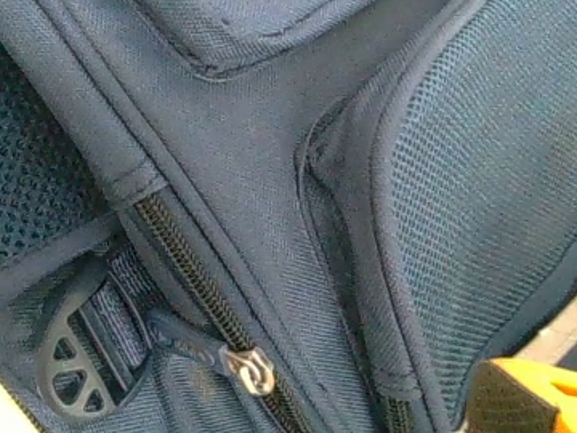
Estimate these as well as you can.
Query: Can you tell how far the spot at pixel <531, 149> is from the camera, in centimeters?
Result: 19.8
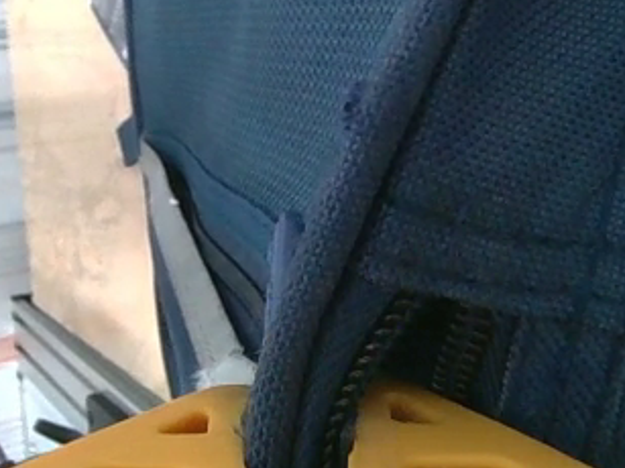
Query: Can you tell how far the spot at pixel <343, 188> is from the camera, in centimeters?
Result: 7.0
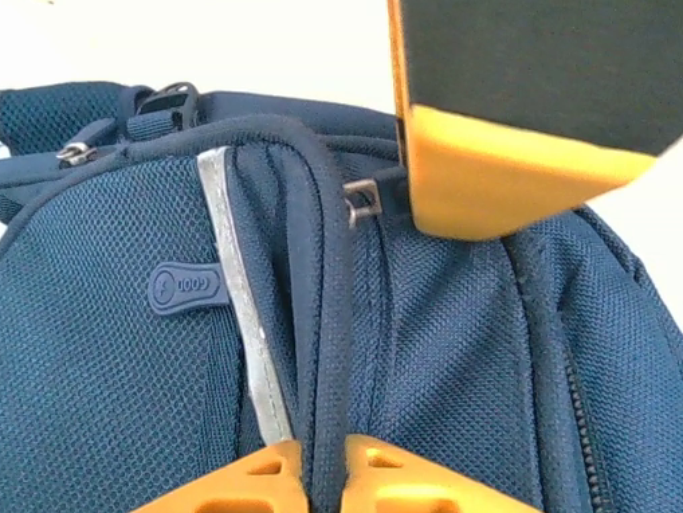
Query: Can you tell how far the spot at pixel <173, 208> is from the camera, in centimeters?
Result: 12.9
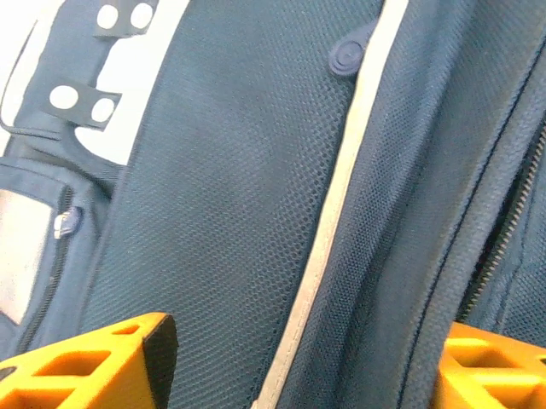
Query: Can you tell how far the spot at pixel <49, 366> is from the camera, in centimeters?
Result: 6.5
